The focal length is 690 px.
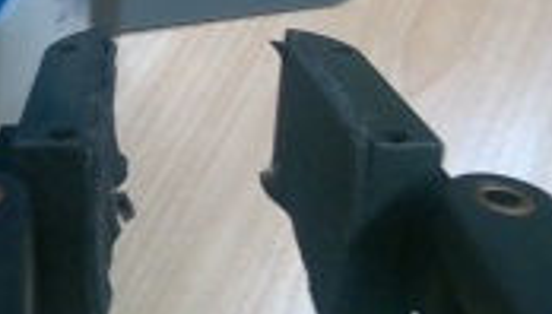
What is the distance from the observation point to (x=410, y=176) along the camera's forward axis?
8.2 centimetres

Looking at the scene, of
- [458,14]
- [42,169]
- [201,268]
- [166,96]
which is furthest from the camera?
[458,14]

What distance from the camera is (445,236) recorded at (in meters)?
0.077

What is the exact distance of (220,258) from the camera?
0.225m

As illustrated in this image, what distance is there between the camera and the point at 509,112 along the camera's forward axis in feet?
0.893

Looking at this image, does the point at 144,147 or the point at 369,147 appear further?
the point at 144,147

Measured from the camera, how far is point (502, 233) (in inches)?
2.86

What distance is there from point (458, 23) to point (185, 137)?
120 millimetres

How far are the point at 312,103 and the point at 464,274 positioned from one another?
0.104ft

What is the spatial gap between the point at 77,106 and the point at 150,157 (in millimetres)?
155

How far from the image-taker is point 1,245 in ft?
0.206

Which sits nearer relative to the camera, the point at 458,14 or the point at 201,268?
the point at 201,268

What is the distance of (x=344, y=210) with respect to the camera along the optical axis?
0.086 meters

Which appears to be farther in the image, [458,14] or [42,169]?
[458,14]

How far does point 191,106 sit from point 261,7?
2.00 inches

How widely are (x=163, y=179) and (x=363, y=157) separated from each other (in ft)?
0.516

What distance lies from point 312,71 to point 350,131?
1.6cm

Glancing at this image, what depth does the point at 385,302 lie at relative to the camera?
0.090 meters

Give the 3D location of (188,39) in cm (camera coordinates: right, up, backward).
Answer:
(-3.2, 4.4, -25.4)

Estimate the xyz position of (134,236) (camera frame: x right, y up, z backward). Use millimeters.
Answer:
(-45, -25, -220)

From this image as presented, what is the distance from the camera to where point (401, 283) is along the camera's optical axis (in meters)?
0.089

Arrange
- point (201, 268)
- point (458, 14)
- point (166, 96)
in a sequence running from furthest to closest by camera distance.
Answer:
1. point (458, 14)
2. point (166, 96)
3. point (201, 268)

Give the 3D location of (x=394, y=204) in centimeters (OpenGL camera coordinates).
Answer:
(1.3, -0.5, -8.3)
